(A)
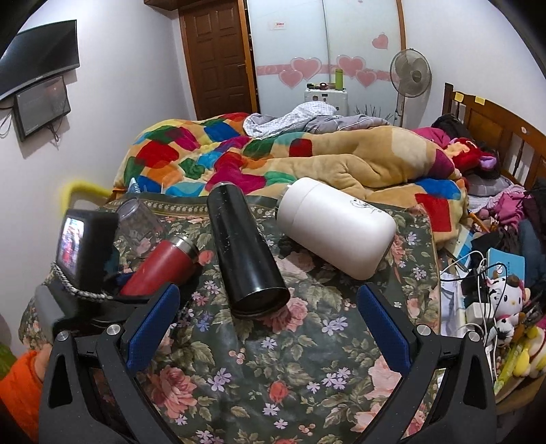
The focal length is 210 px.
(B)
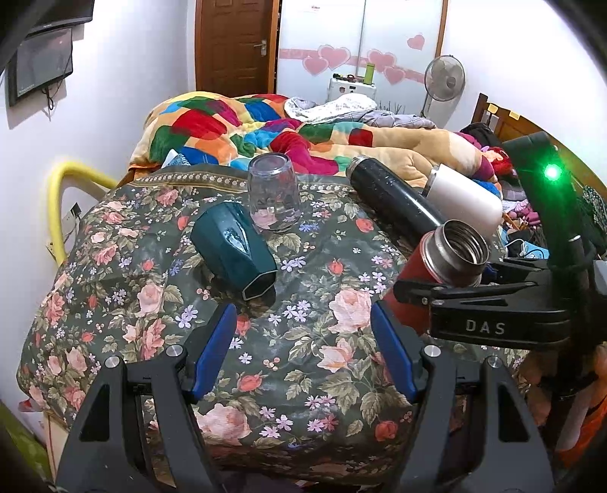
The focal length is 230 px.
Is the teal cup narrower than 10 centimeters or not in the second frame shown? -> yes
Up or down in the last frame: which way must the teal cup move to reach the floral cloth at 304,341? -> down
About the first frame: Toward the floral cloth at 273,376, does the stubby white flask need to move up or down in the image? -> down
